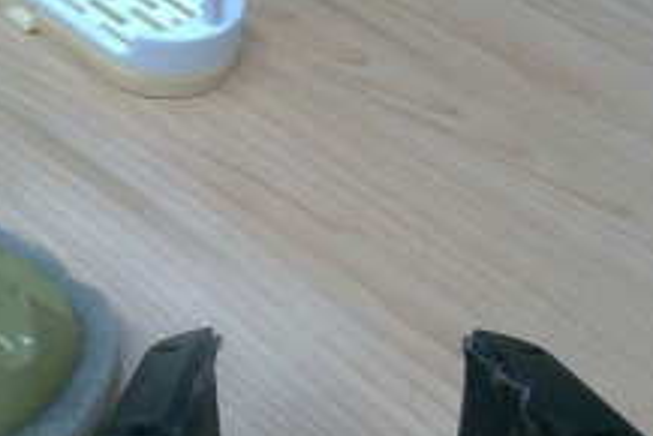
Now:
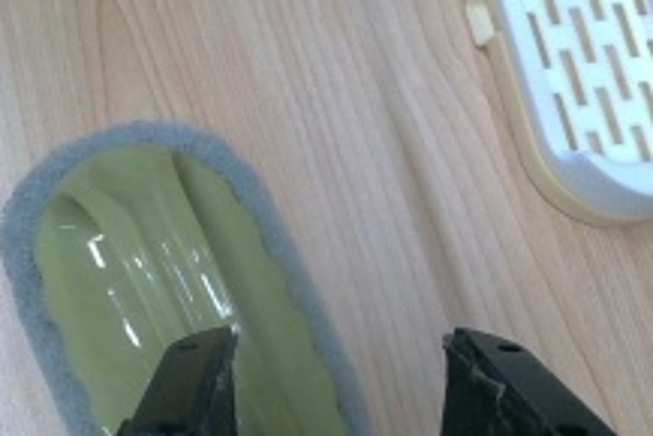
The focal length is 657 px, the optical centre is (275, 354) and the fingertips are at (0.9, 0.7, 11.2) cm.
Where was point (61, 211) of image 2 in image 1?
out of view
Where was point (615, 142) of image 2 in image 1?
[152, 7]
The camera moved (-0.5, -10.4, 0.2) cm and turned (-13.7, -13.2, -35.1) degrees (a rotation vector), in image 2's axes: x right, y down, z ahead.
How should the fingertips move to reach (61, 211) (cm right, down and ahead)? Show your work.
Match in image 1: out of view, so can't triangulate
Depth by eye: about 17.3 cm
Right of the camera = (x - centre x) * depth / focal length = (61 - 275) * 17.3 / 657 = -5.6 cm
Down from the camera = (y - centre y) * depth / focal length = (211 - 354) * 17.3 / 657 = -3.8 cm
From the fingertips = (right, down, depth) - fingertips = (-5.6, -3.8, 17.3) - (0.9, 0.7, 11.2) = (-6.5, -4.5, 6.1) cm
Between the fingers? no
